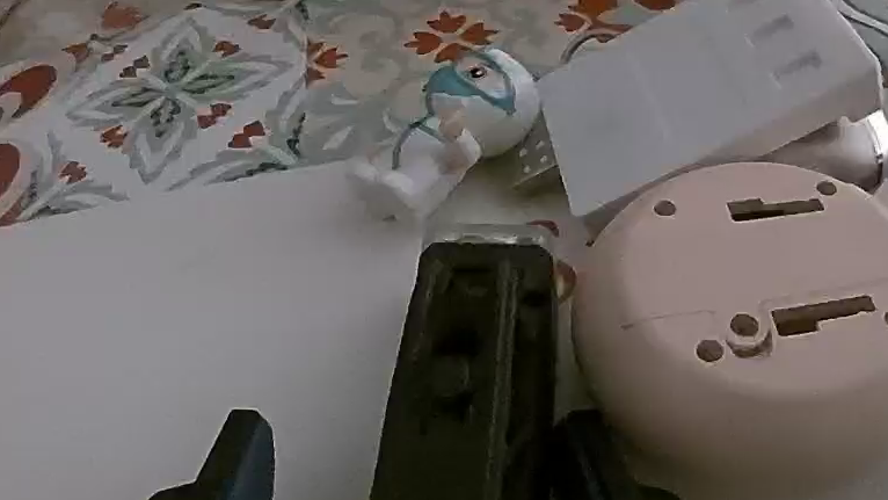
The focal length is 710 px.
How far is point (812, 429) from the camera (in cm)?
9.2
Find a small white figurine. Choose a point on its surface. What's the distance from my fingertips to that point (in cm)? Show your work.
Where the fingertips would meet: pixel (410, 432), depth ≈ 13.1 cm
Small white figurine: pixel (480, 99), depth ≈ 16.3 cm
Ahead = object depth - fingertip depth = 16.3 - 13.1 = 3.2 cm
Right of the fingertips ≈ 1.6 cm
Down from the fingertips ≈ -6.9 cm
Total distance = √(ahead² + right² + down²) = √(3.2² + 1.6² + (-6.9)²) = 7.8 cm
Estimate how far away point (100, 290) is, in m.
0.17
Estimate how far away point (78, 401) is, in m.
0.15
